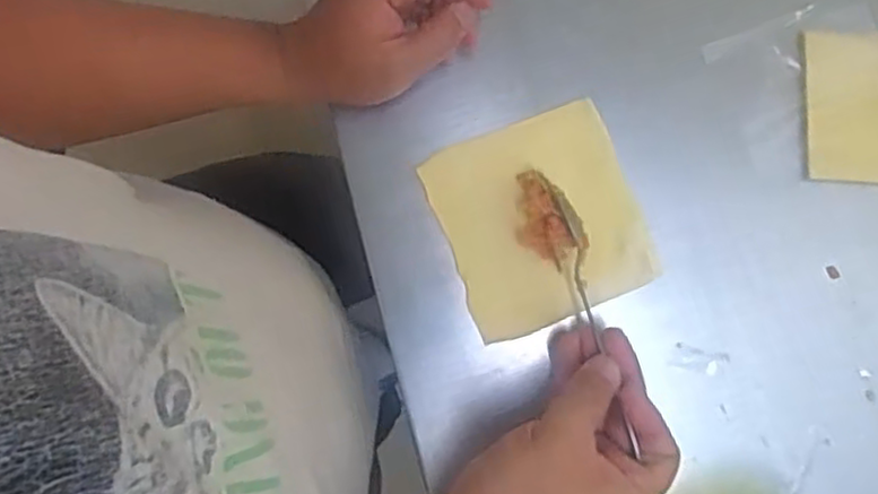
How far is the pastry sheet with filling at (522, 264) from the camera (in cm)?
48.1
